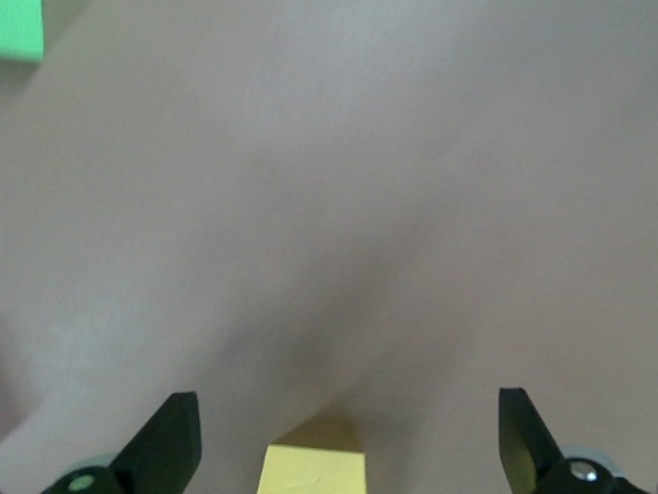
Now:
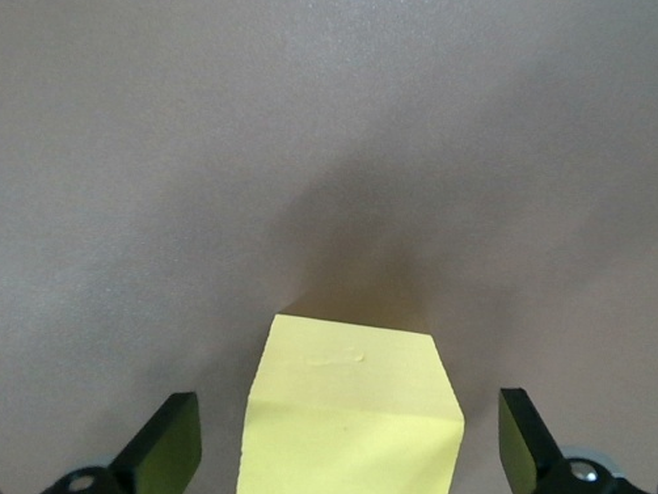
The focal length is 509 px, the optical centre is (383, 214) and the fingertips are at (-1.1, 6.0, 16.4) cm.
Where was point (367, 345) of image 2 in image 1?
[321, 468]
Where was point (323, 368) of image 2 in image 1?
[293, 490]
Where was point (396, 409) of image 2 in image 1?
out of view
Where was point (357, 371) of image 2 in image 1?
[312, 490]
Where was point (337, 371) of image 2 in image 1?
[301, 491]
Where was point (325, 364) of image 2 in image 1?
[295, 487]
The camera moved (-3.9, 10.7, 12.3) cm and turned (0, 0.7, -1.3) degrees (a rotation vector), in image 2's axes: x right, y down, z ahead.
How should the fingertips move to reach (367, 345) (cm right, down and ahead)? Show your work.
In image 1: (321, 468)
Lens distortion: small
Without the rotation = (321, 468) rotated by (0, -0.7, 1.3) degrees = (309, 467)
Shift in y = 467 - 345 = 122 px
Pixels from centre = 467 - 214 = 253 px
Depth = (focal length · move down - pixels from centre · move ahead) / shift = (509 · 10.7 - 253 · 12.3) / 122 = (5446.3 - 3111.9) / 122 = 2334.4 / 122 = 19.1 cm
Right of the camera = (x - centre x) · depth / focal length = (367 - 383) · 19.1 / 509 = -0.6 cm
Down from the camera = (y - centre y) · depth / focal length = (345 - 214) · 19.1 / 509 = 4.9 cm
Offset = (right, down, depth) - fingertips = (-0.6, 4.9, 19.1) - (-1.1, 6.0, 16.4) = (0.5, -1.1, 2.7) cm
Between the fingers? no
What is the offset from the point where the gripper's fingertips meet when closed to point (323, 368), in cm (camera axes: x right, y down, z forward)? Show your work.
In image 1: (293, 490)
Lens distortion: small
Without the rotation = (293, 490) rotated by (0, -0.7, 1.3) degrees = (280, 488)
Shift in y = 488 - 368 = 120 px
Pixels from centre = 488 - 214 = 274 px
Depth = (focal length · move down - pixels from centre · move ahead) / shift = (509 · 10.7 - 274 · 12.3) / 120 = (5446.3 - 3370.2) / 120 = 2076.1 / 120 = 17.3 cm
Right of the camera = (x - centre x) · depth / focal length = (323 - 383) · 17.3 / 509 = -2.0 cm
Down from the camera = (y - centre y) · depth / focal length = (368 - 214) · 17.3 / 509 = 5.2 cm
Offset = (right, down, depth) - fingertips = (-2.0, 5.2, 17.3) - (-1.1, 6.0, 16.4) = (-0.9, -0.8, 0.9) cm
Between the fingers? maybe
